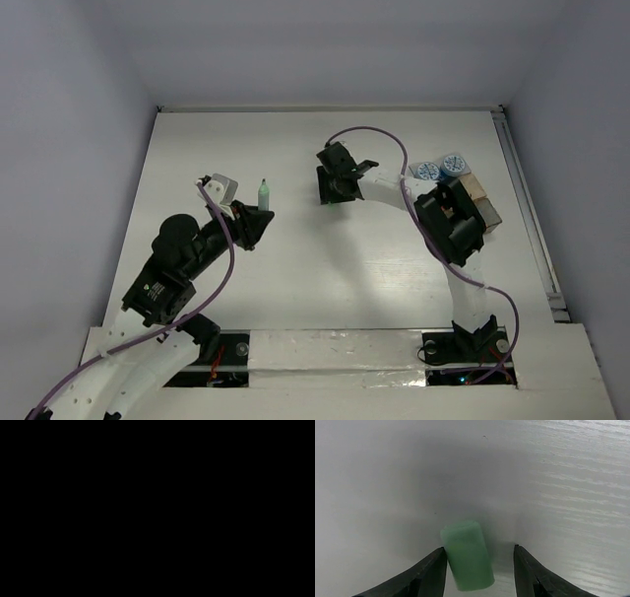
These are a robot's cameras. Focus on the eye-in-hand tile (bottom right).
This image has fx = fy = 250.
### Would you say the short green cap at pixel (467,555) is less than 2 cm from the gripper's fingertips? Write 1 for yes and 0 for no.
1

